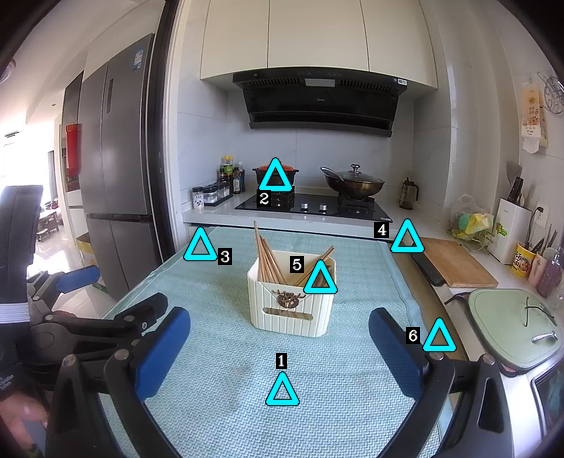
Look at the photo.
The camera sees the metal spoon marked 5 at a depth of 0.446m.
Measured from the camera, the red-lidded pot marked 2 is 1.061m away.
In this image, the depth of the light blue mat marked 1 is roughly 0.300m.
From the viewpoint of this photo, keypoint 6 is 0.365m away.
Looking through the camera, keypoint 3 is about 0.805m away.
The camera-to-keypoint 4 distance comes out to 0.762m.
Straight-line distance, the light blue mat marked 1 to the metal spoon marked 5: 0.237m.
